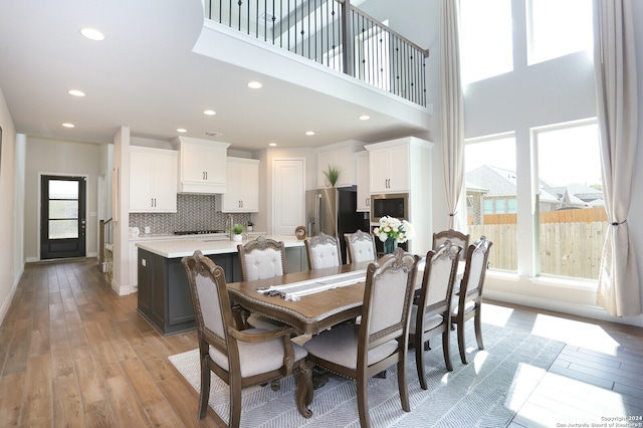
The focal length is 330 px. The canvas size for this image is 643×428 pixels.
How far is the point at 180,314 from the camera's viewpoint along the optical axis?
348 centimetres

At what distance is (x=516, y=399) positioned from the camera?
2.20m

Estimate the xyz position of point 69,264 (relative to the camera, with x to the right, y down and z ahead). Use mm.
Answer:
(-5938, 1197, 7863)

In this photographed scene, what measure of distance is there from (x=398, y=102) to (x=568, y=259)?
3.01 metres

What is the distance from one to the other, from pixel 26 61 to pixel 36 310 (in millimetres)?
3088

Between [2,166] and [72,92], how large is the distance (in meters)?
1.36

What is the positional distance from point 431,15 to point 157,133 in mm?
4852

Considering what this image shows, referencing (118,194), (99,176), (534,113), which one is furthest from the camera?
(99,176)

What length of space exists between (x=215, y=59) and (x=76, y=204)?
8399 millimetres

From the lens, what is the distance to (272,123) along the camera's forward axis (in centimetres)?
479

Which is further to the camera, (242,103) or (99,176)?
(99,176)

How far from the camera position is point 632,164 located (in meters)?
3.53

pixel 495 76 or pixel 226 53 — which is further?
pixel 495 76

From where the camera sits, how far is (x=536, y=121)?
4.35 meters

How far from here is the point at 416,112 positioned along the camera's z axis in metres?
5.08

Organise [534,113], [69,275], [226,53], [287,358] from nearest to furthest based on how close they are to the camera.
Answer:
1. [287,358]
2. [226,53]
3. [534,113]
4. [69,275]

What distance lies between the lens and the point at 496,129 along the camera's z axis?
15.5ft

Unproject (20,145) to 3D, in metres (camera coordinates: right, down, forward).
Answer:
(-5.54, -1.27, 6.13)

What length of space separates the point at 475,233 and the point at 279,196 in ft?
11.7

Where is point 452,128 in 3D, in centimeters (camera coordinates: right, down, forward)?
(197, -129, 501)

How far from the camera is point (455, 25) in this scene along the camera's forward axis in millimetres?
5000

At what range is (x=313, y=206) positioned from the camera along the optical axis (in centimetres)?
627

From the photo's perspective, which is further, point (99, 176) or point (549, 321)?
point (99, 176)
